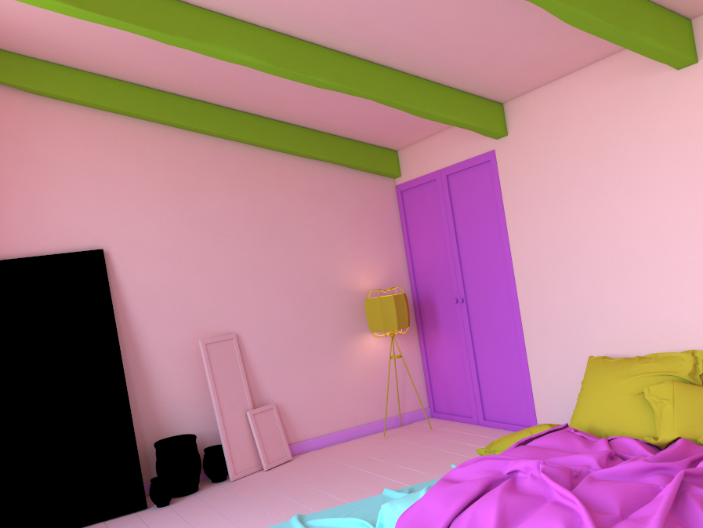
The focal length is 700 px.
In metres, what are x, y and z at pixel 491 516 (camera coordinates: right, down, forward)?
(0.68, 1.23, 3.37)

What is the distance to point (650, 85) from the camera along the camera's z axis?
477cm

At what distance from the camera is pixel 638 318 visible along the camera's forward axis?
5.08 metres

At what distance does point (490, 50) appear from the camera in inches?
201

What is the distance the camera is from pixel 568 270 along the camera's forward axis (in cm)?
562

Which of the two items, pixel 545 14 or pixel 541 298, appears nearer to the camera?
pixel 545 14

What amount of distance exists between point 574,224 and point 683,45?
5.18 feet

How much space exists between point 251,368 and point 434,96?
120 inches

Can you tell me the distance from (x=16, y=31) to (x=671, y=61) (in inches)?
189

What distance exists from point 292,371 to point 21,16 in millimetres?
3848

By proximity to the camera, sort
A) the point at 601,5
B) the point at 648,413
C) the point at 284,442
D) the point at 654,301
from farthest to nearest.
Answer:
the point at 284,442
the point at 654,301
the point at 648,413
the point at 601,5

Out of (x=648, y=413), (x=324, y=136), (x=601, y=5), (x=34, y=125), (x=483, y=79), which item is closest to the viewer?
(x=601, y=5)

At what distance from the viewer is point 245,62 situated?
5012 mm

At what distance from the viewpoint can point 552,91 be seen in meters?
5.55

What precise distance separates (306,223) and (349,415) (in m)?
2.01

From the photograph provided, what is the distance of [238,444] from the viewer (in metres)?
6.32

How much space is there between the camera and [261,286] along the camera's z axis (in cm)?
682

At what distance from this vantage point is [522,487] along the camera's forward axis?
3661 millimetres

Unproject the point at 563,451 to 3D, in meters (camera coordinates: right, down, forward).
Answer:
(1.28, 1.13, 4.19)

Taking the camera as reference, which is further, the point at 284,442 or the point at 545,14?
the point at 284,442

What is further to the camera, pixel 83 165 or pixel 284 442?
pixel 284 442

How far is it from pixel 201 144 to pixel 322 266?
1.70 meters

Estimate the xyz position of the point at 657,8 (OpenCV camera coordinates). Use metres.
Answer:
(1.90, -1.58, 4.30)
